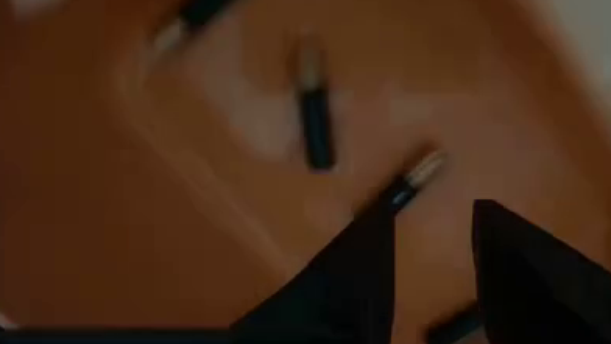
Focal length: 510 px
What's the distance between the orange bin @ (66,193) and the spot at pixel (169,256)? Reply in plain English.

~1.5 inches

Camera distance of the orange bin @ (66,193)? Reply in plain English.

The camera is 6.2 inches from the orange bin @ (66,193).

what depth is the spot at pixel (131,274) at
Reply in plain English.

Somewhere near 6.4 inches.

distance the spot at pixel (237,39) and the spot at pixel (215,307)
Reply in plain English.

approx 3.6 inches

